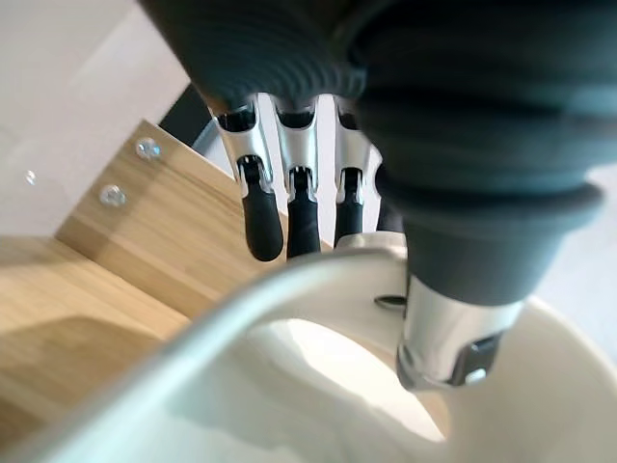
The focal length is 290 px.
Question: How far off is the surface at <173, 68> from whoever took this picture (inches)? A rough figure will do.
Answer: Somewhere near 5 inches.

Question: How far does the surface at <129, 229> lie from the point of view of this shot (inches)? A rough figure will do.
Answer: I'd say 4 inches.

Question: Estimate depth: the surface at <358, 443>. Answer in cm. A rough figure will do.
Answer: The surface at <358, 443> sits about 9 centimetres away.

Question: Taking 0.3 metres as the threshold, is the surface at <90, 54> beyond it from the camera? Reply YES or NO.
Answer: NO

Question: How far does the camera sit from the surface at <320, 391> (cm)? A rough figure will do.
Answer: Depth: 10 centimetres.

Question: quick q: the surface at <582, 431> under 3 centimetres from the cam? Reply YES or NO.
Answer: NO

